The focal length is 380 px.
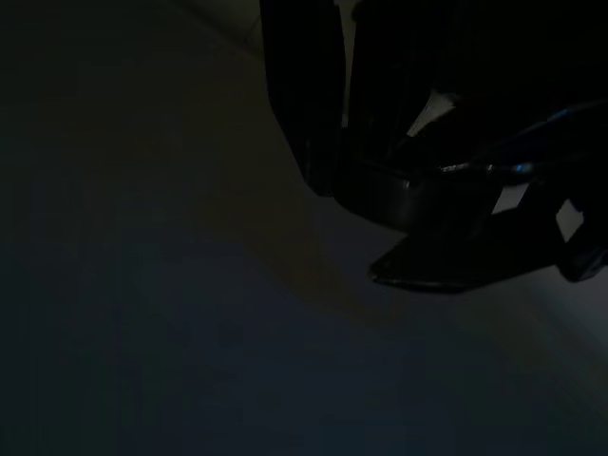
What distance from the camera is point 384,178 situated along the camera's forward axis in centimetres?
8.3

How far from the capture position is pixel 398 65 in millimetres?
69

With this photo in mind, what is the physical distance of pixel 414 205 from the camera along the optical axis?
84 mm

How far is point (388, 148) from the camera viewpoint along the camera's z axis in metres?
0.079

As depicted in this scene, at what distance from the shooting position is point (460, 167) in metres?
0.080
